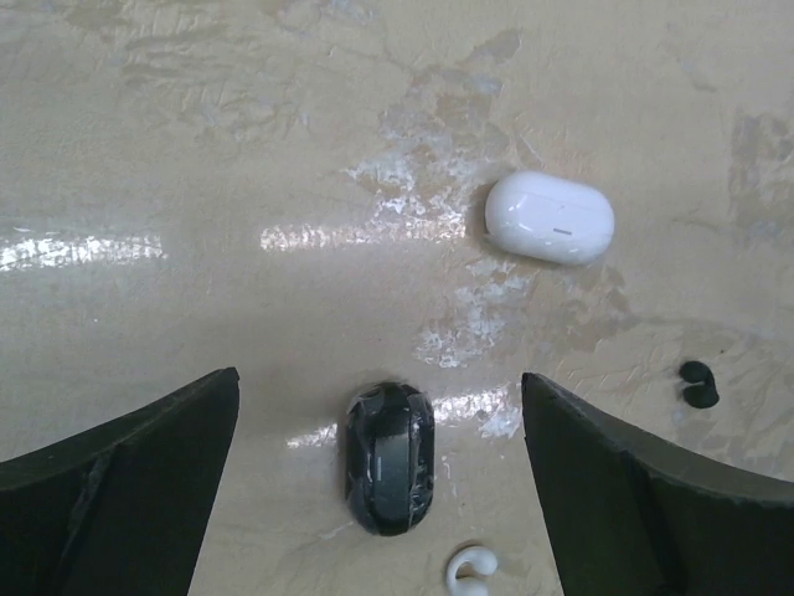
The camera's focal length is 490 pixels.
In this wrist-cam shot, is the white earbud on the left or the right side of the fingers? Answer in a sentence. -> In this image, the white earbud sits on the gripper's right.
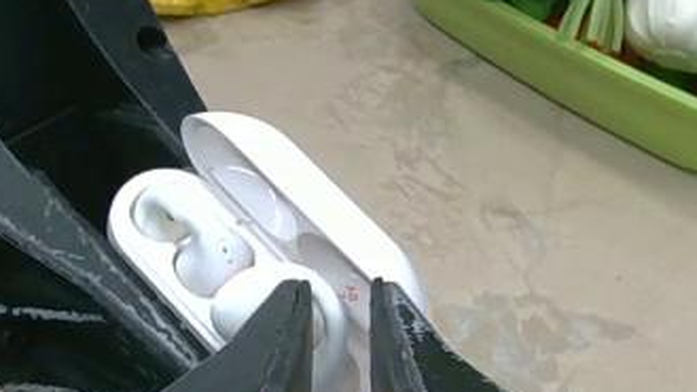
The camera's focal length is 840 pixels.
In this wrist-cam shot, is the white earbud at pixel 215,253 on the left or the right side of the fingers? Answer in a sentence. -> In this image, the white earbud at pixel 215,253 sits on the gripper's left.
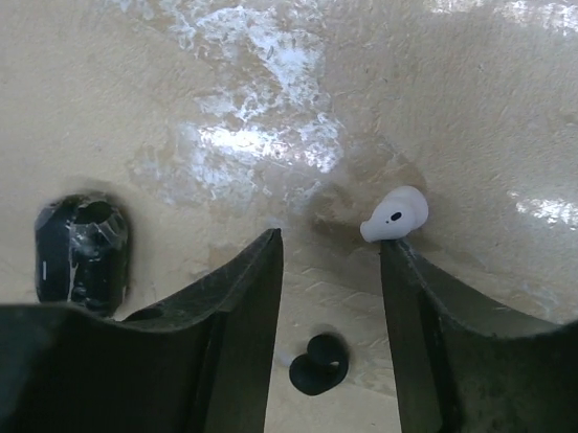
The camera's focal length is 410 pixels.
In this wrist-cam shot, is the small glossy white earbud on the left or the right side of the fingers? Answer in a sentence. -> In this image, the small glossy white earbud sits on the gripper's right.
